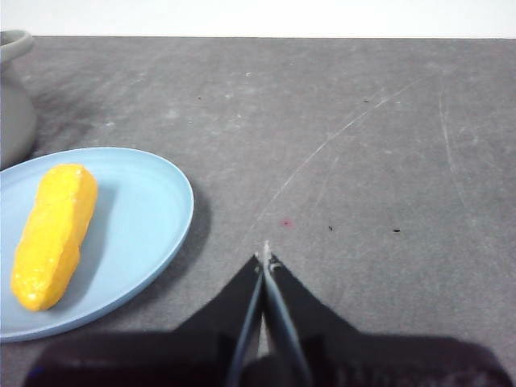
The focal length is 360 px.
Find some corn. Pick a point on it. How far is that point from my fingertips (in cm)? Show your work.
Where the fingertips would meet: at (264, 262), depth ≈ 13.4 cm
Corn: at (53, 232), depth ≈ 24.5 cm
Ahead = object depth − fingertip depth = 24.5 − 13.4 = 11.1 cm
Right of the fingertips ≈ -14.1 cm
Down from the fingertips ≈ 0.1 cm
Total distance = √(ahead² + right² + down²) = √(11.1² + (-14.1)² + 0.1²) = 17.9 cm
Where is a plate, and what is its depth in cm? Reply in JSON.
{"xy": [154, 210], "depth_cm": 31.0}
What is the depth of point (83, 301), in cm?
24.0
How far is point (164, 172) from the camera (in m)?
0.331
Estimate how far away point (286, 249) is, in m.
0.278
